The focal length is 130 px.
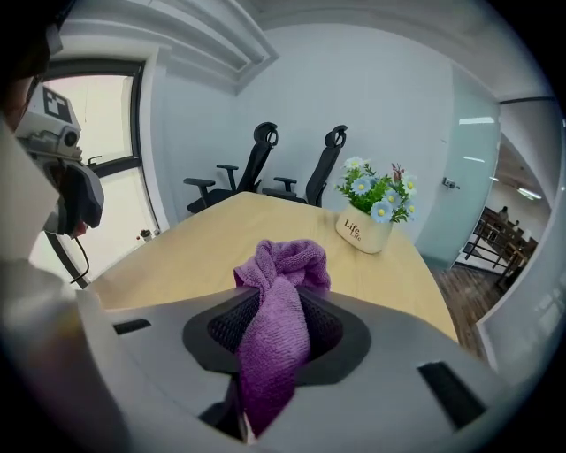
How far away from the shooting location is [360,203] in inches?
9.50

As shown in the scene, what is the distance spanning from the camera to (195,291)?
15.5cm

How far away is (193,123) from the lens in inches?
37.36

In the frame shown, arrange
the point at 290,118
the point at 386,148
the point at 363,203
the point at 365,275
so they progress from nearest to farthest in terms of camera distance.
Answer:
the point at 365,275, the point at 363,203, the point at 386,148, the point at 290,118

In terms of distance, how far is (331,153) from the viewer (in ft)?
2.799

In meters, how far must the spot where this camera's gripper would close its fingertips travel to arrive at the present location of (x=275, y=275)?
0.012

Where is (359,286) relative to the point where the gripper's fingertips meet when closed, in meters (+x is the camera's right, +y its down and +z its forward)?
(0.134, 0.048, 0.076)

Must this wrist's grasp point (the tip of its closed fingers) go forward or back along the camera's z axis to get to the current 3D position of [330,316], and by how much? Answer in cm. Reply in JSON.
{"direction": "back", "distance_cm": 4.1}

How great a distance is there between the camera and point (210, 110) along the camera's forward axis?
1045 millimetres

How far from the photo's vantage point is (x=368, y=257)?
24.2 cm

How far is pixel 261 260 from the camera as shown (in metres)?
0.106

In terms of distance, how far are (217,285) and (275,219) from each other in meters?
0.215

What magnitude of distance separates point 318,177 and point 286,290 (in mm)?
1013

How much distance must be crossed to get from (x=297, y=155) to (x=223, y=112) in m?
0.979

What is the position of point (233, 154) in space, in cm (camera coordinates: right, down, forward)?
(-57.6, -83.8, 149.4)

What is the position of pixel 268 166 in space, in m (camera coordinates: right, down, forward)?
(-0.130, -0.636, 1.458)

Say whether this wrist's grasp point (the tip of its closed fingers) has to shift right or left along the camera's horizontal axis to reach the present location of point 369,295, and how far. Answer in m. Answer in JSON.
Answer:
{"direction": "right", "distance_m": 0.143}

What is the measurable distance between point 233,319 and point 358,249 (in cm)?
27.6

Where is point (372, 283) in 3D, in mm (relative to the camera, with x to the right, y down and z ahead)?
(155, 102, 185)

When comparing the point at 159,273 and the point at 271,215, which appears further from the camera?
the point at 271,215

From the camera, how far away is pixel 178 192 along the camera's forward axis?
1.014m

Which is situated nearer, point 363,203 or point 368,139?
point 363,203

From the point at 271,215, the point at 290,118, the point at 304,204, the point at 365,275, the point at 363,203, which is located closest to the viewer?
the point at 365,275

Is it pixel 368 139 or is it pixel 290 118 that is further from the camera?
pixel 290 118

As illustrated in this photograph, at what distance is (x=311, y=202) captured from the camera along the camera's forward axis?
1.070m

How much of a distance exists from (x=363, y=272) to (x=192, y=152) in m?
1.495

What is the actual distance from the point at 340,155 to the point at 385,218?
1.237 metres
